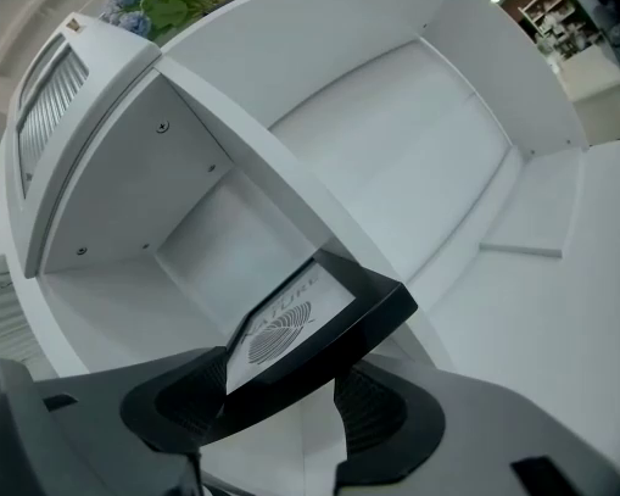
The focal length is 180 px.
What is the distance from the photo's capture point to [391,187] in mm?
369

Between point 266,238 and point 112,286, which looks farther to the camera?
point 266,238

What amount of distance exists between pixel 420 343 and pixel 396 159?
37.3 centimetres

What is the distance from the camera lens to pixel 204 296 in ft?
1.089

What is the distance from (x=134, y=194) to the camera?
0.541 ft

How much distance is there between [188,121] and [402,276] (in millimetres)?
446

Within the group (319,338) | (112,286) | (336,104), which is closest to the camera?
(319,338)

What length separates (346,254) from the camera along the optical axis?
5.21 inches

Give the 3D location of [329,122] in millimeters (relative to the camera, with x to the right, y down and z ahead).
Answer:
(47, -261, 350)

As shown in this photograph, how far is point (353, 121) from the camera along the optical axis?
35.5 cm

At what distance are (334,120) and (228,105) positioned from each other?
1.065ft

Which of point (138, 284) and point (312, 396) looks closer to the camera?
point (138, 284)

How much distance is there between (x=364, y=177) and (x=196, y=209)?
1.123 ft

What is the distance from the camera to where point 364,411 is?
0.073 metres

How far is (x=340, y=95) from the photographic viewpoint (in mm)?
349

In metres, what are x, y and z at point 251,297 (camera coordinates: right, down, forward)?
(-0.114, 0.099, 0.342)

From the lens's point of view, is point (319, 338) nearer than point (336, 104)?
Yes

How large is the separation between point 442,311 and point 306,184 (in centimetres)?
42.8

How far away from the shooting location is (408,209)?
0.375 metres

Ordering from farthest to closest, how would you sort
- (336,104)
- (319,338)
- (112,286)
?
(336,104) > (112,286) > (319,338)

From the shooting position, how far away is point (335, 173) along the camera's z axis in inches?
14.00

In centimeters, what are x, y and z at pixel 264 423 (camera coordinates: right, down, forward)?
(-6.5, 29.2, 22.7)

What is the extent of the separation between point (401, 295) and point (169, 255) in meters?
0.407
